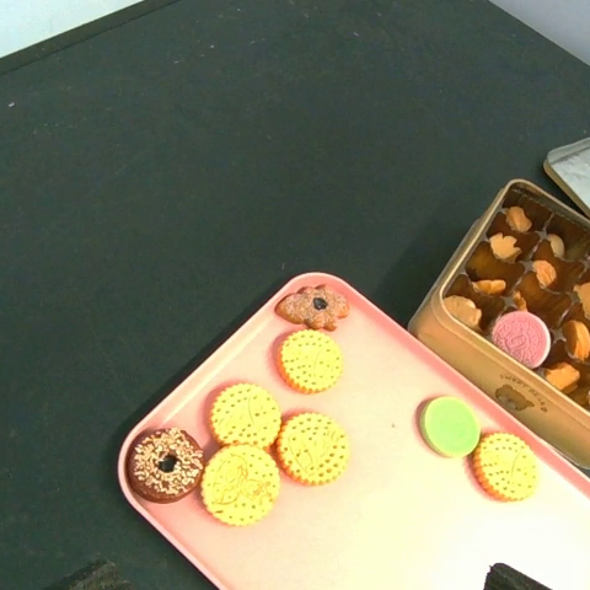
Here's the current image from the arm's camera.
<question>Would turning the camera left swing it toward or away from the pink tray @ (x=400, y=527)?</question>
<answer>away from</answer>
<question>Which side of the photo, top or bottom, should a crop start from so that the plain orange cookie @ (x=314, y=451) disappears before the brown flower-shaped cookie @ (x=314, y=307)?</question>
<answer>bottom</answer>
